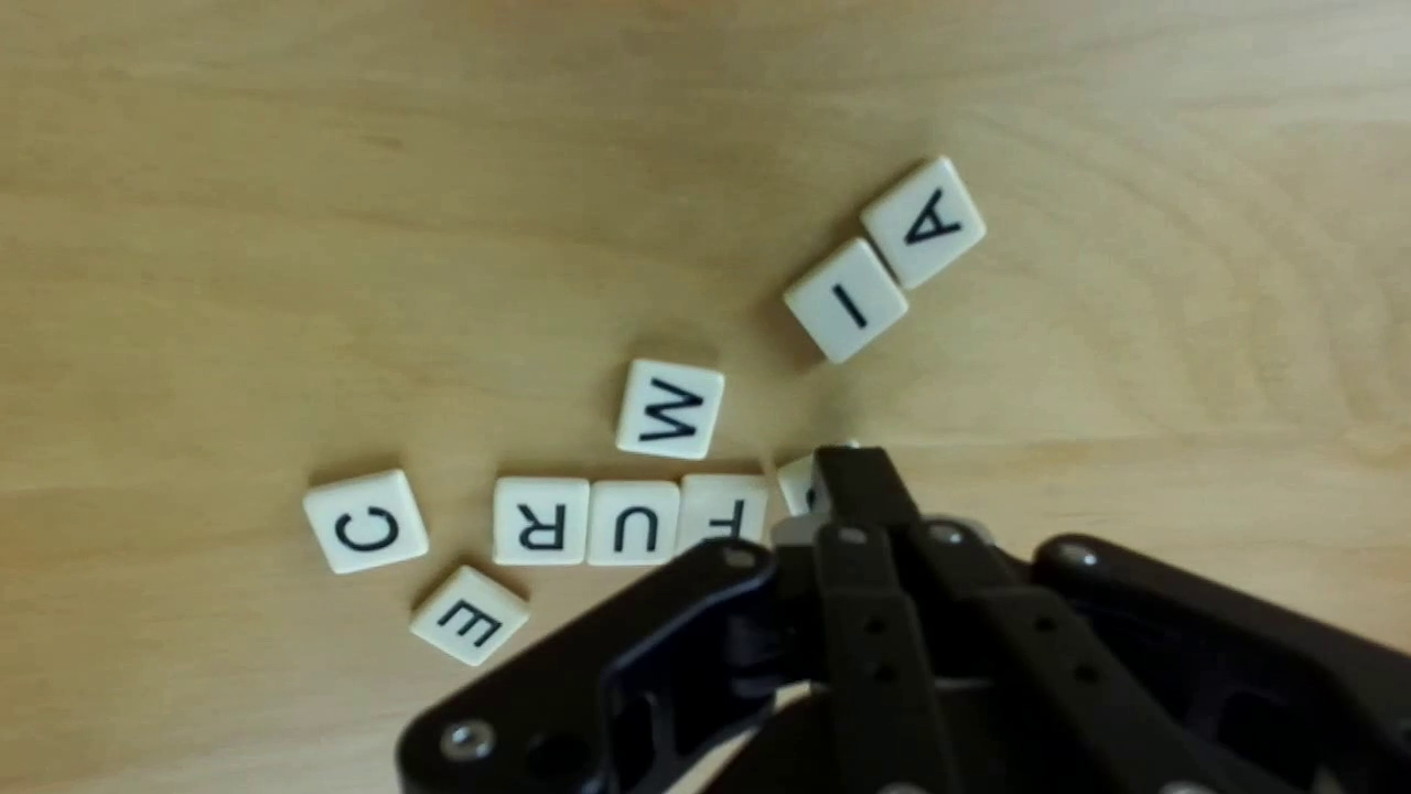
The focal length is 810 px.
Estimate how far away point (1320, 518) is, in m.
0.212
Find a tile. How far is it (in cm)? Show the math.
Position in the image: (365, 519)
Opposite edges: (315, 535), (417, 509)
Size in the image = √((417 − 315)² + (535 − 509)²) = 105 px
True size ≈ 2.0 cm
Depth = focal length × true size ÷ size in the image = 810 × 2.0 ÷ 105 = 15.4 cm
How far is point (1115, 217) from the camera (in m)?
0.163
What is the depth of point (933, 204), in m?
0.152
